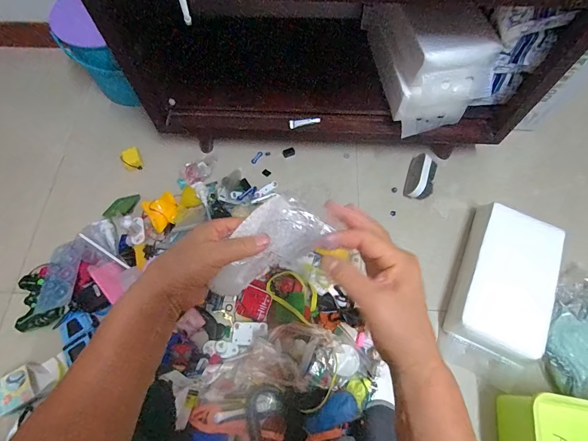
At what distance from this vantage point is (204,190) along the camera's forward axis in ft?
2.750

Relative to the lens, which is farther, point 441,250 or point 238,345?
point 441,250

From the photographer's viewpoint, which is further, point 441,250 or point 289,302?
point 441,250

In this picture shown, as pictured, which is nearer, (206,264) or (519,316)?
(206,264)

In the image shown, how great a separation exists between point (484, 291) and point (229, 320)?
0.541 metres

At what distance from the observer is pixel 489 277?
68.9cm

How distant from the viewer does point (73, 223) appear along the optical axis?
3.472 feet

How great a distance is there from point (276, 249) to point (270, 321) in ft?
1.353

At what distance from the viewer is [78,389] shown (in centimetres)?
25.3

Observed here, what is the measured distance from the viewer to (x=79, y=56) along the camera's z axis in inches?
32.68

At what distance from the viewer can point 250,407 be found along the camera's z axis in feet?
2.039

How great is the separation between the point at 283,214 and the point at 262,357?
0.435 m

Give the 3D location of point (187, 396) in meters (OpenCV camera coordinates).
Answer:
(-0.201, 0.332, 0.618)

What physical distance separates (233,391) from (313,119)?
24.77 inches

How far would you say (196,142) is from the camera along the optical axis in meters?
0.911

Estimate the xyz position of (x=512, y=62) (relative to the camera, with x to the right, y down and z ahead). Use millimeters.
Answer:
(452, -328, 679)

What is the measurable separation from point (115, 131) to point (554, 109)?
1.236m

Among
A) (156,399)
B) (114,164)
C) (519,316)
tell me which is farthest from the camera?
(114,164)

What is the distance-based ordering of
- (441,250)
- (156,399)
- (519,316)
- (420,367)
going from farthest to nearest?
(441,250), (519,316), (156,399), (420,367)

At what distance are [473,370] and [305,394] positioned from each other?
0.374 m

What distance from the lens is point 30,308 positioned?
2.302 feet

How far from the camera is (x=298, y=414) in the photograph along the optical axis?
0.628 meters

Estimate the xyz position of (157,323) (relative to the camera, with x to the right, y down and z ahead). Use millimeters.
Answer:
(-120, 90, 287)
